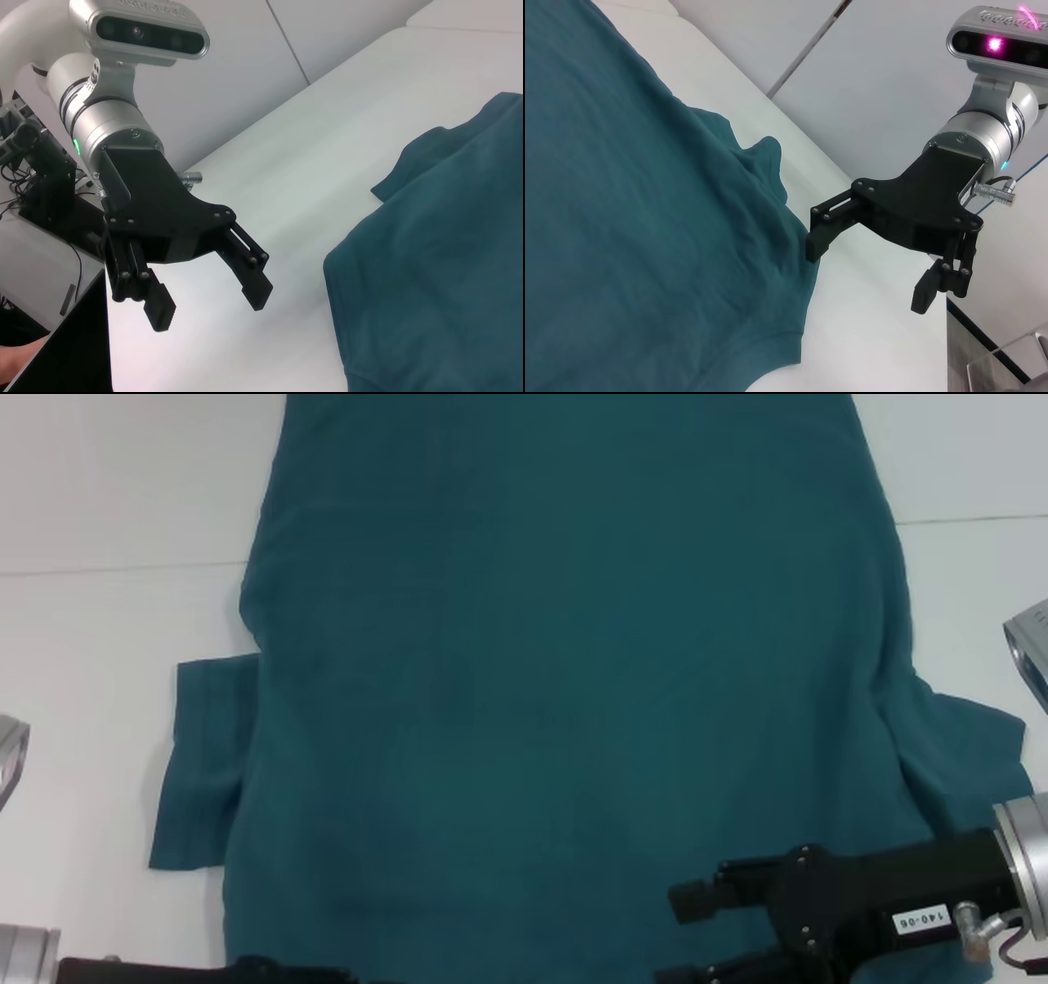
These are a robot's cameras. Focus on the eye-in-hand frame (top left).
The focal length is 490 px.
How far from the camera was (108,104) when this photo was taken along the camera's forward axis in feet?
1.273

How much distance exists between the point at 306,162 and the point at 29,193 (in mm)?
1580

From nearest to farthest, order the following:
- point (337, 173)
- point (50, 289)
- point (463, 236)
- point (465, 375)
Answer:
point (465, 375) < point (463, 236) < point (337, 173) < point (50, 289)

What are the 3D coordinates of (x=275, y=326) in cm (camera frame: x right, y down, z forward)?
(0.8, 10.8, 41.5)

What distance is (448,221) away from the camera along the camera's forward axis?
0.399m

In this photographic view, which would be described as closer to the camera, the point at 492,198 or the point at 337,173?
the point at 492,198

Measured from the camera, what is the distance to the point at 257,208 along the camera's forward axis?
0.591 m

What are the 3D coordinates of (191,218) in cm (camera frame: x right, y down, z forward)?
(-4.8, 1.4, 31.7)

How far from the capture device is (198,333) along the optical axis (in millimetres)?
462

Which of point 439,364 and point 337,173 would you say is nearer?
point 439,364

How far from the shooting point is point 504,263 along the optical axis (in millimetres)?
343

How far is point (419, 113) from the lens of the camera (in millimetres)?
568

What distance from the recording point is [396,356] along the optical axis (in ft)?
1.083

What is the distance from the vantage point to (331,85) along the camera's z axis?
78.1 centimetres

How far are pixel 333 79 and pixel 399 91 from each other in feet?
0.590

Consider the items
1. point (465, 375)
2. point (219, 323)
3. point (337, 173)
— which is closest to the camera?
point (465, 375)

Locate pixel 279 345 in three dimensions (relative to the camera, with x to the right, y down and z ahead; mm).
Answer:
(10, 118, 395)

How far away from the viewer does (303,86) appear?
2.833ft

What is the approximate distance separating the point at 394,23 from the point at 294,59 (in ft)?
0.609

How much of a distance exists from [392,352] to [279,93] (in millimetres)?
597

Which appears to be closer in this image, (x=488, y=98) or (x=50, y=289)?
(x=488, y=98)

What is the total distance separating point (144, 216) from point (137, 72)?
20.46 inches

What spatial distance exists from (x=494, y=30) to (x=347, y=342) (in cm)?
47.8
